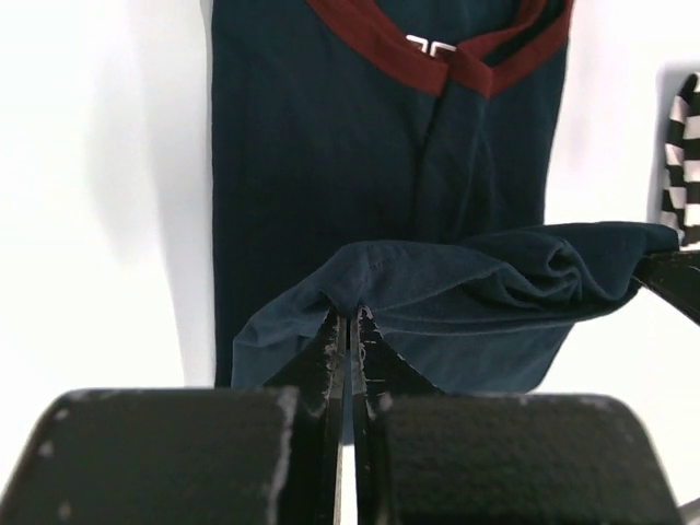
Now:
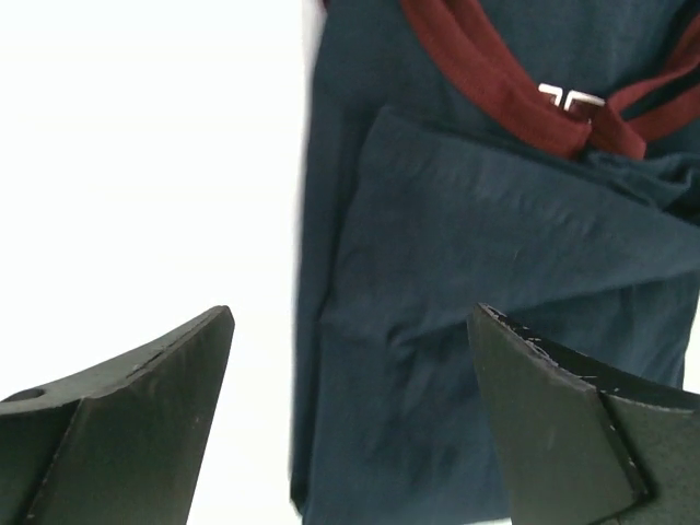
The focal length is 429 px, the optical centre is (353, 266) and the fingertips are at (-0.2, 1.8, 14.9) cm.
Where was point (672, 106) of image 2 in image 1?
[519, 56]
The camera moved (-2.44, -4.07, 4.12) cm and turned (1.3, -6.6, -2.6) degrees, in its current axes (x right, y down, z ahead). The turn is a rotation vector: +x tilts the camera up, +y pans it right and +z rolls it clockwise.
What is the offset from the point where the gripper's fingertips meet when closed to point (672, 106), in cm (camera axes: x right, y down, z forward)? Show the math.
Same point in image 1: (519, 56)
Lens distortion: small
Without the rotation = (519, 56) rotated by (-1.3, 6.6, 2.6) degrees = (586, 66)
Shift in x = 586 − 672 = -86 px
Pixels from centre = 586 − 353 = 233 px
Depth = (focal length × move right − pixels from centre × move ahead) ÷ shift = (429 × (-2.44) − 233 × 4.12) ÷ (-86) = (-1046.76 − 959.96) ÷ (-86) = -2006.72 ÷ (-86) = 23.3 cm
Right of the camera ≈ 17.5 cm
Down from the camera ≈ -8.8 cm
Offset = (right, down, depth) − fingertips = (17.5, -8.8, 23.3) − (-0.2, 1.8, 14.9) = (17.7, -10.6, 8.4) cm
Between the fingers? no
